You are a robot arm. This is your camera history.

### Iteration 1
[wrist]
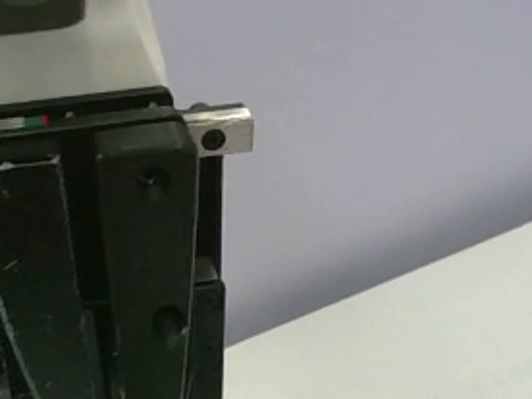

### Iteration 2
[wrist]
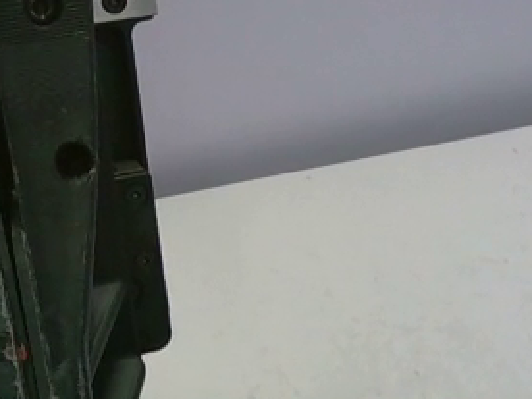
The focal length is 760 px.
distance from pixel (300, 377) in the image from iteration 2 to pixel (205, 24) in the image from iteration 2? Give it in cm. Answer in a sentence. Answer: The real-world distance between pixel (300, 377) in the image from iteration 2 and pixel (205, 24) in the image from iteration 2 is approximately 35.1cm.
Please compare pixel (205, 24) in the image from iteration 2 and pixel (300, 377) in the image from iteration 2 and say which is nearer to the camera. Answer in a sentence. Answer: Of pixel (205, 24) in the image from iteration 2 and pixel (300, 377) in the image from iteration 2, the camera is closer to pixel (300, 377) in the image from iteration 2.
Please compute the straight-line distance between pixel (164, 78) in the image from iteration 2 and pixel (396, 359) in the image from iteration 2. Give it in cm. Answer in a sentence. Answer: From pixel (164, 78) in the image from iteration 2 to pixel (396, 359) in the image from iteration 2 it is 35.3cm.
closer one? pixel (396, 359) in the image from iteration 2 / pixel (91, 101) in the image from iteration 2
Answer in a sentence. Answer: Between pixel (396, 359) in the image from iteration 2 and pixel (91, 101) in the image from iteration 2, the one closer to the camera is pixel (91, 101) in the image from iteration 2.
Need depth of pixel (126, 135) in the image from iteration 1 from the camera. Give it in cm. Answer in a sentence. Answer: Pixel (126, 135) in the image from iteration 1 lies at roughly 15.2cm from the camera.
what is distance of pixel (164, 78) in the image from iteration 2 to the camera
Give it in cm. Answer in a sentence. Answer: The camera sees pixel (164, 78) in the image from iteration 2 at a depth of 75.7cm.
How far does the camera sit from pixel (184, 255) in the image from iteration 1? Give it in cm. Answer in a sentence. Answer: Pixel (184, 255) in the image from iteration 1 has a depth from the camera of 15.6cm.
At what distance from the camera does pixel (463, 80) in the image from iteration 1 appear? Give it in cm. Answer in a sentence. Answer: Pixel (463, 80) in the image from iteration 1 appears at a camera distance of 82.0cm.
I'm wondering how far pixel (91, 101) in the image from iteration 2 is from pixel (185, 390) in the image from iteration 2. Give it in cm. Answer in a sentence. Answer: The 3D distance between pixel (185, 390) in the image from iteration 2 and pixel (91, 101) in the image from iteration 2 comes to 46.3cm.
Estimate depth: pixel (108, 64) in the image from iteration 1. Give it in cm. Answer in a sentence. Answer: Pixel (108, 64) in the image from iteration 1 has a depth from the camera of 15.8cm.
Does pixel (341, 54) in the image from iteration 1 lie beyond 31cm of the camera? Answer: Yes
